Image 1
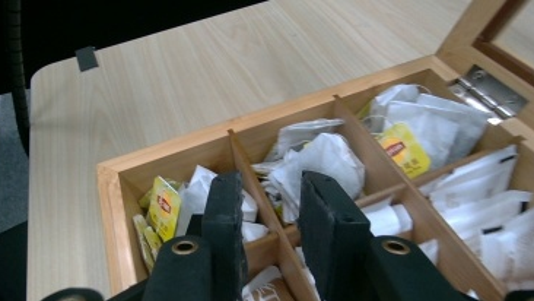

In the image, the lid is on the right.
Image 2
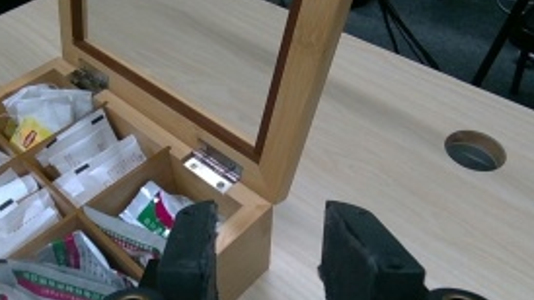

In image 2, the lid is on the left.
